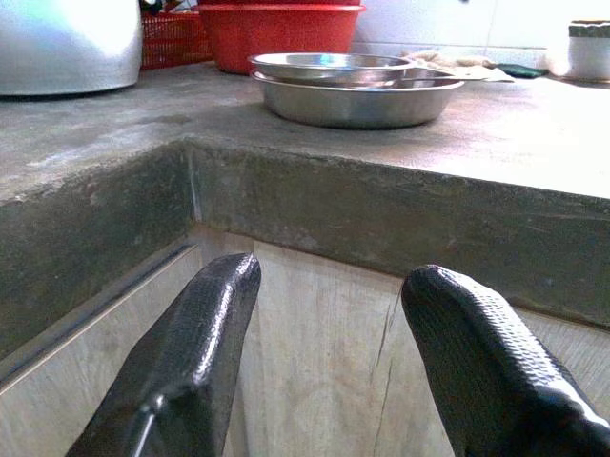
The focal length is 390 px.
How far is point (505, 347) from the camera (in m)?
0.064
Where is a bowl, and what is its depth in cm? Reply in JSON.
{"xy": [416, 102], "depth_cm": 28.4}
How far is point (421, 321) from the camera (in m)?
0.092
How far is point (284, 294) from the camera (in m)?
0.342
